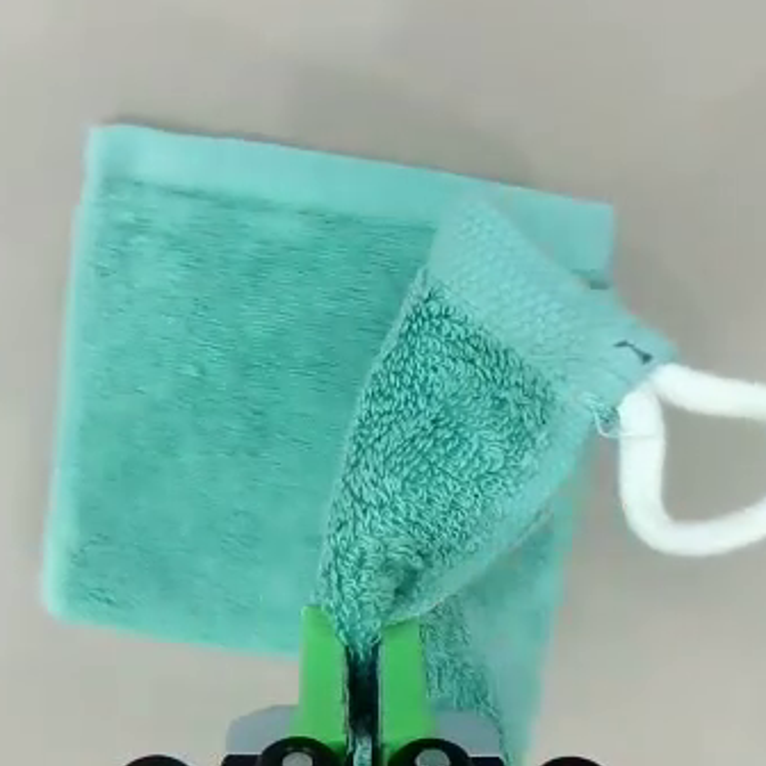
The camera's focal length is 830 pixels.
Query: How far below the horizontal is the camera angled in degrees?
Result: 74
